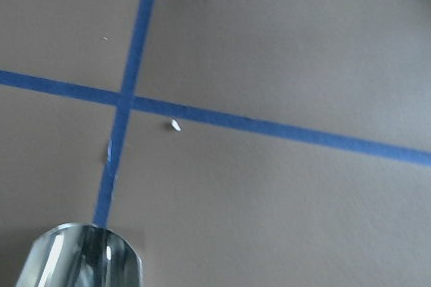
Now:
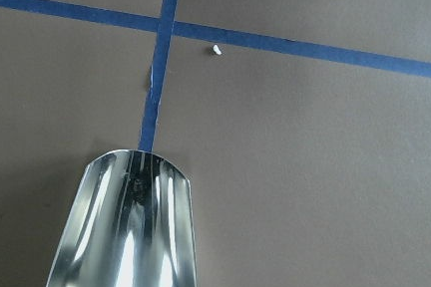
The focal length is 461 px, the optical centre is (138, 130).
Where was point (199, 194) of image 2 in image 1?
[153, 272]
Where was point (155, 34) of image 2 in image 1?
[114, 108]
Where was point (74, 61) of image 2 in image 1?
[33, 131]
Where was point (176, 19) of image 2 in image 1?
[136, 94]
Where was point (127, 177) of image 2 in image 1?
[78, 253]
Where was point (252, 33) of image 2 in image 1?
[211, 110]
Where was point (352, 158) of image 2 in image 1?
[311, 240]
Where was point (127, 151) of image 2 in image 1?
[79, 226]
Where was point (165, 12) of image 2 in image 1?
[125, 87]
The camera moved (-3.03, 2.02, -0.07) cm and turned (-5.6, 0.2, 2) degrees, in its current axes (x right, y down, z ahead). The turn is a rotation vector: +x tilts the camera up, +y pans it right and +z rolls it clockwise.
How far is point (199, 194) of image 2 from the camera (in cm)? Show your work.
Same point in image 1: (153, 272)
Lens distortion: small
Corrected for the turn = (153, 272) rotated by (5.6, -0.2, -2) degrees = (155, 223)
Disparity in x = 155 - 199 = -44 px
Pixels from centre = 155 - 138 = 17 px
Depth = (focal length * move right - pixels from centre * move ahead) / disparity = (461 * (-3.03) - 17 * (-0.07)) / (-44) = (-1396.83 - (-1.19)) / (-44) = -1395.64 / (-44) = 31.7 cm
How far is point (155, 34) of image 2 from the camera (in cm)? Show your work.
Same point in image 1: (114, 108)
Lens distortion: small
Corrected for the turn = (114, 108) rotated by (5.6, -0.2, -2) degrees = (111, 63)
Disparity in x = 111 - 155 = -44 px
Pixels from centre = 111 - 138 = -27 px
Depth = (focal length * move right - pixels from centre * move ahead) / disparity = (461 * (-3.03) - (-27) * (-0.07)) / (-44) = (-1396.83 - 1.89) / (-44) = -1398.72 / (-44) = 31.8 cm
